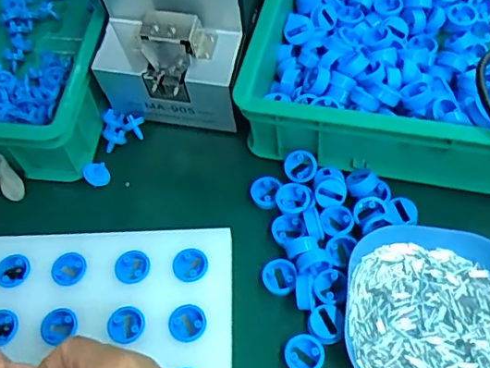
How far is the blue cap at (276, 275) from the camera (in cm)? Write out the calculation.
Edge pixels: (281, 258), (281, 296)
Actual size ≈ 2.9 cm
Size in the image = 296 - 258 = 38 px
Focal length ≈ 570 px
Distance = focal length * actual size / size in the image = 570 * 2.9 / 38 = 43.5 cm
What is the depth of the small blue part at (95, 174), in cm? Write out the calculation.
Edge pixels: (82, 174), (110, 174)
Actual size ≈ 2.5 cm
Size in the image = 110 - 82 = 28 px
Distance = focal length * actual size / size in the image = 570 * 2.5 / 28 = 50.9 cm
